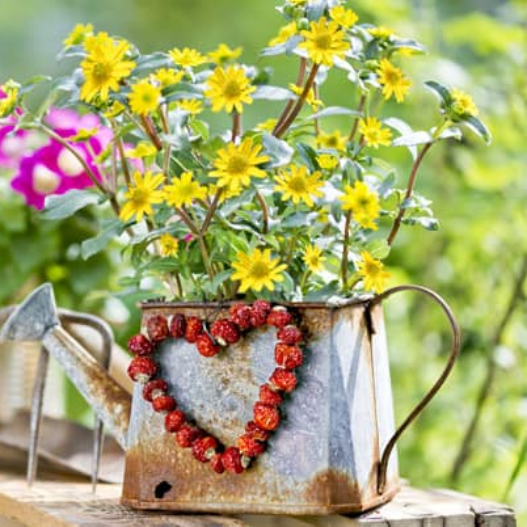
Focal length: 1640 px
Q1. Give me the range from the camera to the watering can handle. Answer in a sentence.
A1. The watering can handle lies at roughly 64.0 centimeters from the camera.

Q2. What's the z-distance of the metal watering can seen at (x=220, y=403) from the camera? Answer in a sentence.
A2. Seen from the camera, the metal watering can seen at (x=220, y=403) lies at a depth of 66.9 centimeters.

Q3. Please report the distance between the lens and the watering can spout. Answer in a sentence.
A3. The watering can spout sits 73.7 centimeters from the camera.

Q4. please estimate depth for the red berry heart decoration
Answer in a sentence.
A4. The picture puts the red berry heart decoration at a depth of 66.7 centimeters.

